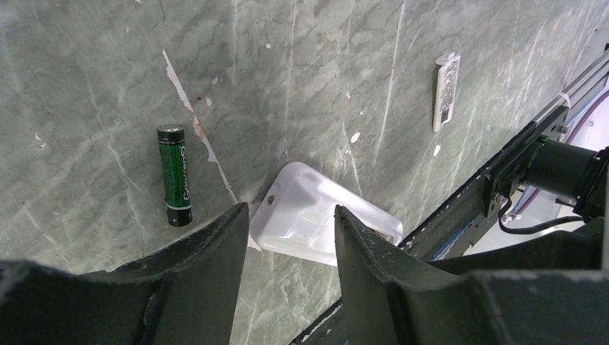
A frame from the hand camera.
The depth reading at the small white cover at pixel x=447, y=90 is 22.7 centimeters.
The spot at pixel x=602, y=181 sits 33.0 centimeters from the camera.
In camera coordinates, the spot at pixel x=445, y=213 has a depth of 32.2 centimeters.
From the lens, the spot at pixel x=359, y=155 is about 20.3 centimeters away.
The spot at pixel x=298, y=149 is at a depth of 17.0 centimeters.
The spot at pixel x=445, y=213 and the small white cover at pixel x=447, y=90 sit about 14.5 centimeters from each other.
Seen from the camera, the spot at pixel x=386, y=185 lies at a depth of 23.5 centimeters.
